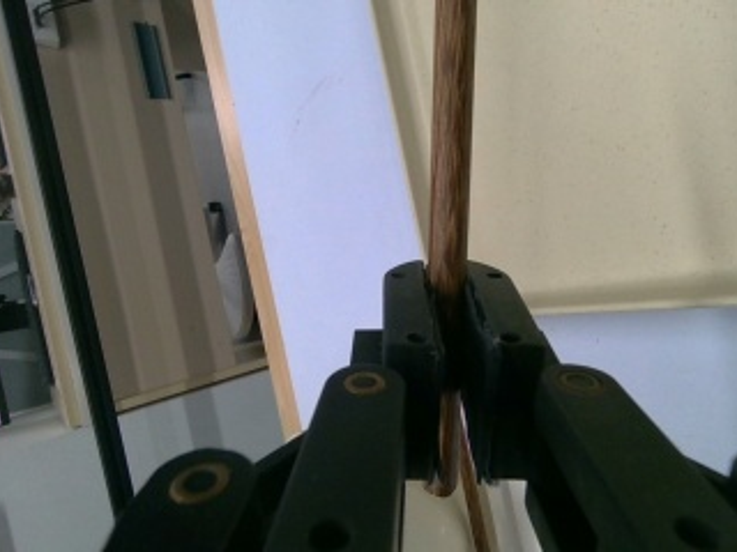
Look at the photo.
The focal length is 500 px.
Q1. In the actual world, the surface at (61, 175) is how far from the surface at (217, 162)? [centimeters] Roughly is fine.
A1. About 125cm.

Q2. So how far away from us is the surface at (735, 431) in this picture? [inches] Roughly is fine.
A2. Roughly 6in.

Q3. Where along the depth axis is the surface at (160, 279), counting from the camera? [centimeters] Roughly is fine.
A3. 135cm, roughly.

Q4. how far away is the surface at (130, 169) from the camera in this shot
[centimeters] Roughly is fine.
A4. 134cm from the camera.

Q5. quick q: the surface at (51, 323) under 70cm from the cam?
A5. No.

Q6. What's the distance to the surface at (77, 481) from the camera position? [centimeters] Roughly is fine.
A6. 116cm or so.

